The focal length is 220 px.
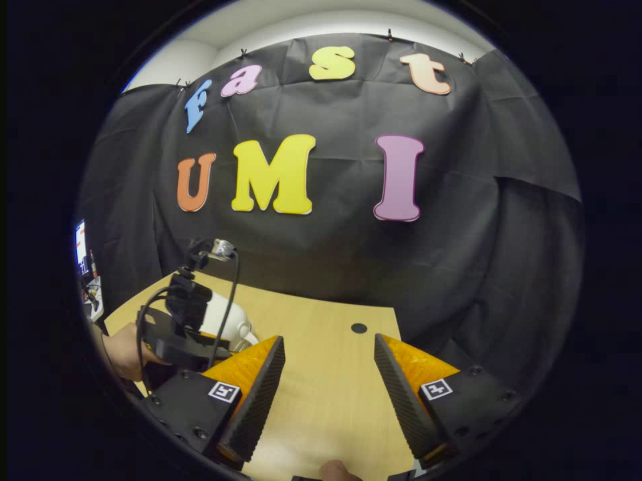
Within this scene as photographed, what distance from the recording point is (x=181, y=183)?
3.005 ft

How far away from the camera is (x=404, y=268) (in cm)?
74.3

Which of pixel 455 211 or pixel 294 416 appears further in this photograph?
pixel 455 211

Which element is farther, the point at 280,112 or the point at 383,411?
the point at 280,112

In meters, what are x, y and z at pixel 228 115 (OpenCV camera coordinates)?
(-0.422, -0.666, 0.791)

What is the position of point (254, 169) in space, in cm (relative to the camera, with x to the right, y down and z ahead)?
(-25.4, -31.6, 78.2)

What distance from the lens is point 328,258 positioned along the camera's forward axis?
794 mm

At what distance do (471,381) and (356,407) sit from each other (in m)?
0.490

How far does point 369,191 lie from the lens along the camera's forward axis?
696mm

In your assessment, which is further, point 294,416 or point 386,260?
point 386,260

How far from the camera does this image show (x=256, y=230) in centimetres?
83.3

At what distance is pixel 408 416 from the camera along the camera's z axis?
59mm

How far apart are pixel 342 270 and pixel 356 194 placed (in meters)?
0.313

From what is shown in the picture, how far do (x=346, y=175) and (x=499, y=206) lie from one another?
60.9 cm

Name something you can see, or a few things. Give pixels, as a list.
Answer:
- small screen (81, 243)
- suitcase (222, 314)

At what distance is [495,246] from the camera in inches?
27.02

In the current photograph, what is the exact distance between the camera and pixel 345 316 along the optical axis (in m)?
0.755

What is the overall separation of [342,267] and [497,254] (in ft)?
2.125
